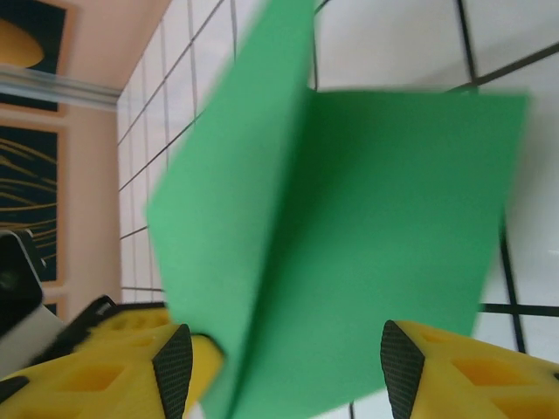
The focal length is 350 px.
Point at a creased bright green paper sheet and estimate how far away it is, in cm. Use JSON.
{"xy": [315, 217], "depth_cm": 13.7}
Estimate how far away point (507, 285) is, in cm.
14.4
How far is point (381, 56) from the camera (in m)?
0.20
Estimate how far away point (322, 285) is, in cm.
14.2
